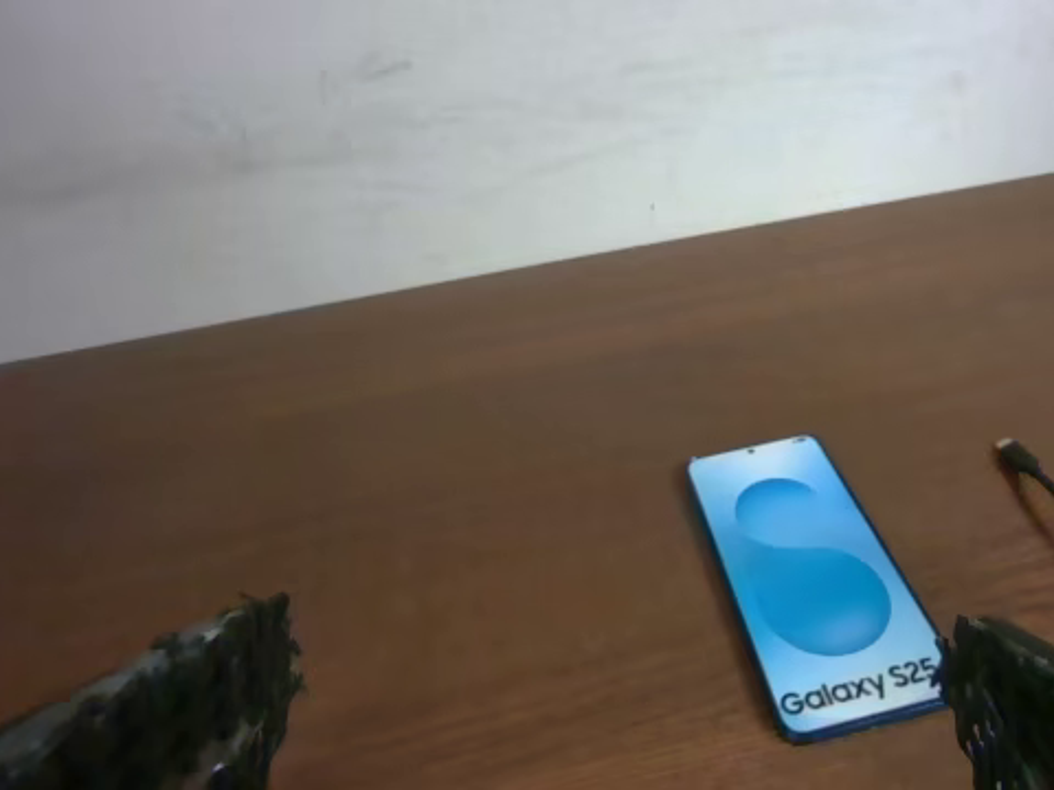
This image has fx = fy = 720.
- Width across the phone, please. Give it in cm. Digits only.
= 7
